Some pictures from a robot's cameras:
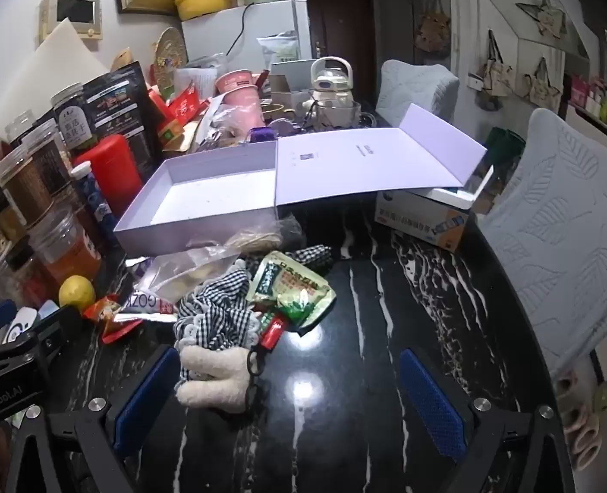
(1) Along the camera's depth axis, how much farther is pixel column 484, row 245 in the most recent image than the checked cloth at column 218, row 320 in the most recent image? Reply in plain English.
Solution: The additional distance from the camera to pixel column 484, row 245 in the most recent image, beyond the checked cloth at column 218, row 320 in the most recent image, is 12.2 cm.
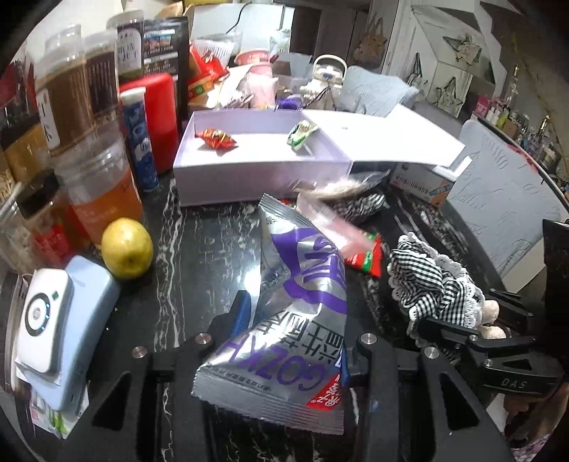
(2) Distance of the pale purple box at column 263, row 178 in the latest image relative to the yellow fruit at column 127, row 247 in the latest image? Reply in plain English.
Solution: Measured point to point, the yellow fruit at column 127, row 247 in the latest image and the pale purple box at column 263, row 178 in the latest image are 17.0 cm apart.
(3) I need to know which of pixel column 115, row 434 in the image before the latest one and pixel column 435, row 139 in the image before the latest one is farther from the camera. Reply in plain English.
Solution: For pixel column 115, row 434 in the image before the latest one versus pixel column 435, row 139 in the image before the latest one, the deeper object is pixel column 435, row 139 in the image before the latest one.
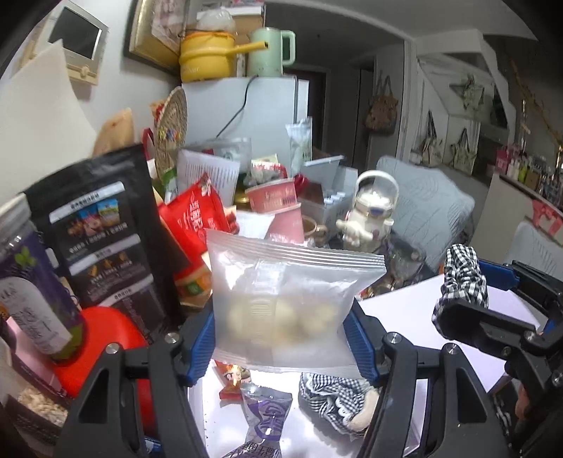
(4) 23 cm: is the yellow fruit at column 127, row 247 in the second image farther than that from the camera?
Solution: No.
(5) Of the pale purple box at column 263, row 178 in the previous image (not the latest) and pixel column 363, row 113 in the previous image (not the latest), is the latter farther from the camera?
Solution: Yes.
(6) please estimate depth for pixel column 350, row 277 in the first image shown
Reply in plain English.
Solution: Relative to the camera, pixel column 350, row 277 in the first image shown sits at a depth of 28.4 cm.
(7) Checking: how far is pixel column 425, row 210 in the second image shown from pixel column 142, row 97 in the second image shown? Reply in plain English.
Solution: The Euclidean distance from pixel column 425, row 210 in the second image shown to pixel column 142, row 97 in the second image shown measures 45.7 cm.
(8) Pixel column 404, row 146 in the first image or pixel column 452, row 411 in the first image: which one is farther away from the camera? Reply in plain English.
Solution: Of pixel column 404, row 146 in the first image and pixel column 452, row 411 in the first image, the one farther from the camera is pixel column 404, row 146 in the first image.
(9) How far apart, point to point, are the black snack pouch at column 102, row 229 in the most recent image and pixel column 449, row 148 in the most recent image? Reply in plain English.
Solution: As the crow flies, the black snack pouch at column 102, row 229 in the most recent image to pixel column 449, row 148 in the most recent image is 260.1 cm.
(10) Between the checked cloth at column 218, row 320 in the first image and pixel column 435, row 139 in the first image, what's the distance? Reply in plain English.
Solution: The distance of the checked cloth at column 218, row 320 in the first image from pixel column 435, row 139 in the first image is about 36.3 cm.
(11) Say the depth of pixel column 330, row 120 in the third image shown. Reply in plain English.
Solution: The range from the camera to pixel column 330, row 120 in the third image shown is 319.8 cm.
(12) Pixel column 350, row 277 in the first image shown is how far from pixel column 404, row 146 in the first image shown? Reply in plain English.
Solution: A string stretched from pixel column 404, row 146 in the first image shown to pixel column 350, row 277 in the first image shown would measure 23.2 cm.
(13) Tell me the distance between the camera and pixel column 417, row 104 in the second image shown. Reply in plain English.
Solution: Along the camera's viewing axis, pixel column 417, row 104 in the second image shown is 162.5 cm out.
